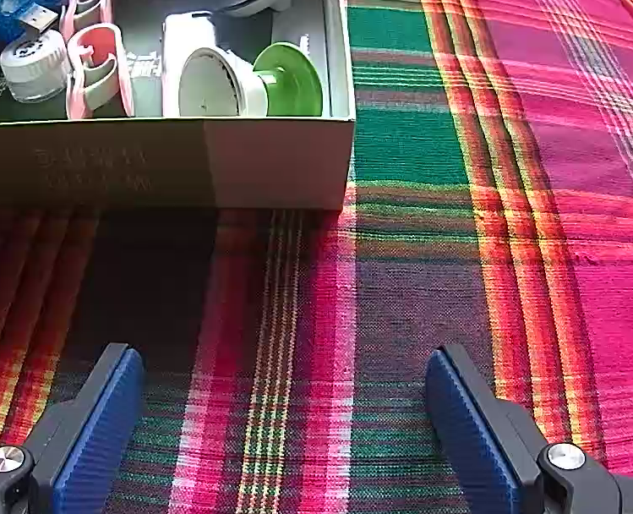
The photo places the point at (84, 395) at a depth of 91 millimeters.
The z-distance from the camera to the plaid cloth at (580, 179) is 167 millimeters.
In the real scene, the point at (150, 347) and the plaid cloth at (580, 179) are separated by 150 millimeters, point to point.
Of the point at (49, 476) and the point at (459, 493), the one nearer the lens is the point at (49, 476).
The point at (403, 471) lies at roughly 113 millimeters from the camera.
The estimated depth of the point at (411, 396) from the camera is 123 millimeters.
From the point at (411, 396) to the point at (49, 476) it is 85 millimeters.
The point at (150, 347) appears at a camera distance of 127 millimeters.
